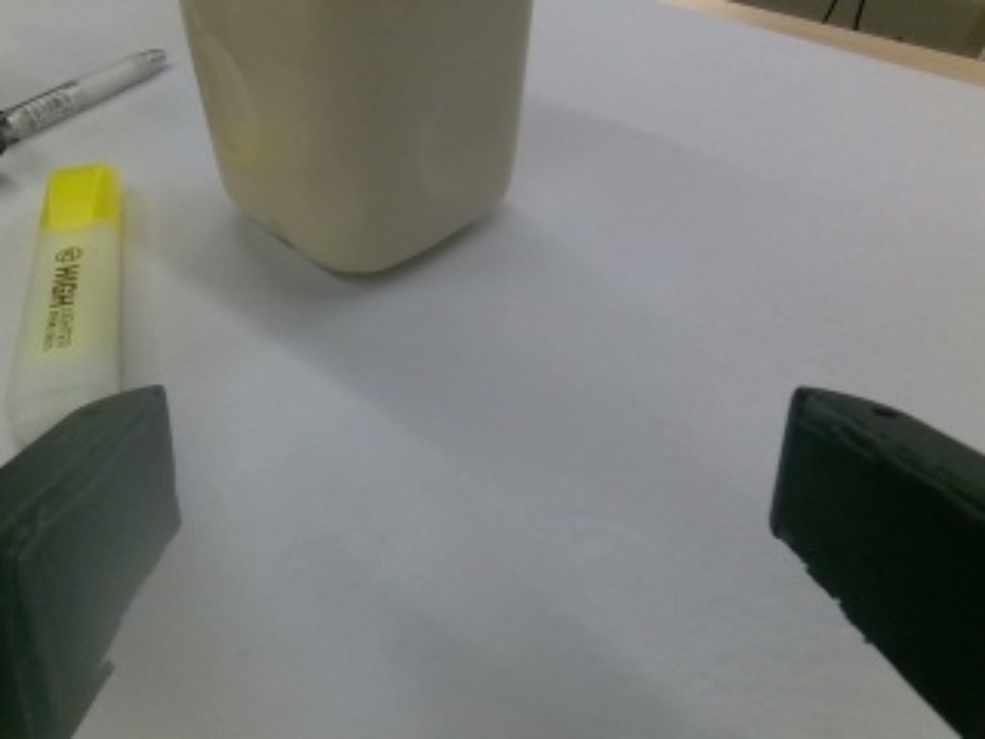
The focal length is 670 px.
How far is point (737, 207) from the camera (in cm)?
23.5
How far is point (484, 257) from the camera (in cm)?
21.6
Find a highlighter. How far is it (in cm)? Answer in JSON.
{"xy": [69, 343], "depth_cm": 16.8}
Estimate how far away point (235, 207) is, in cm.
23.7
